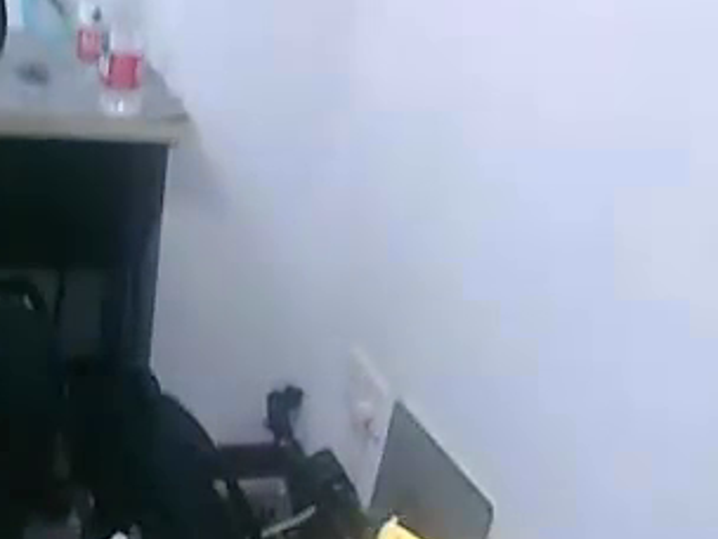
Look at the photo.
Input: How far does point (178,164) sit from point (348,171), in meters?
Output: 0.262 m
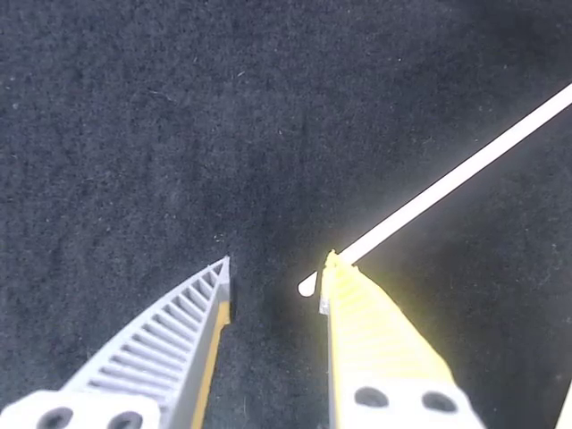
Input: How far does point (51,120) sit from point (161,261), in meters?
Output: 0.066 m
